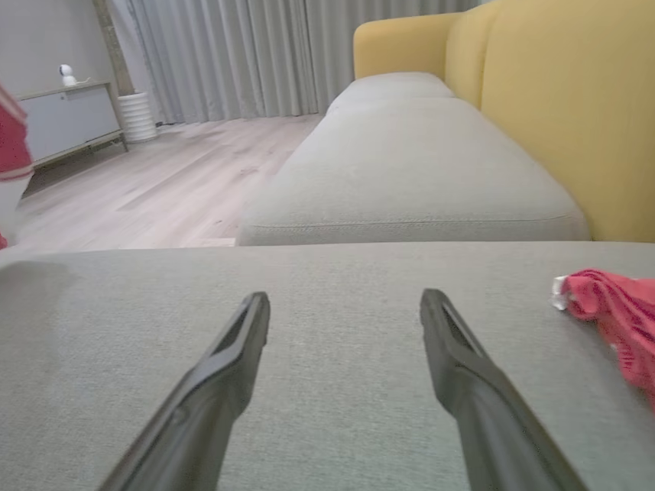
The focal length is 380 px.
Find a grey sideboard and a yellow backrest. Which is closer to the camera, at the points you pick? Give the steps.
Grey sideboard: pixel (67, 124), depth: about 231.6 cm
Yellow backrest: pixel (653, 104), depth: about 45.5 cm
Comparison: 45.5 < 231.6
Closer: yellow backrest
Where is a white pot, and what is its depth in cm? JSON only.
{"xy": [137, 117], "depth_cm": 306.7}
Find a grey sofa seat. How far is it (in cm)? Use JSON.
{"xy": [384, 424], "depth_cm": 21.0}
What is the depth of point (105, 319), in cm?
32.0
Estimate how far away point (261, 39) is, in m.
3.318
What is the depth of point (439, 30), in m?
2.334
